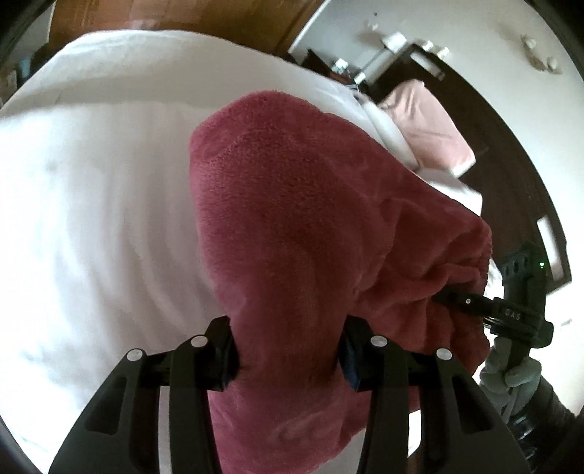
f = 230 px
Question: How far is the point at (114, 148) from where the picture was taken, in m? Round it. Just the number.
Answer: 0.19

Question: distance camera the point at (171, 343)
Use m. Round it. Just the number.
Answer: 0.16

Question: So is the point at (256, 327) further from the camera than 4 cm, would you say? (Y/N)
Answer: Y.

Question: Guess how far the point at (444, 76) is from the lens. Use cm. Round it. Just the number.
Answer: 84

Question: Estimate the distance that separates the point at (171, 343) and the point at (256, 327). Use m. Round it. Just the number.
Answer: 0.13

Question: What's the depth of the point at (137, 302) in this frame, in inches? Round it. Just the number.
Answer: 6

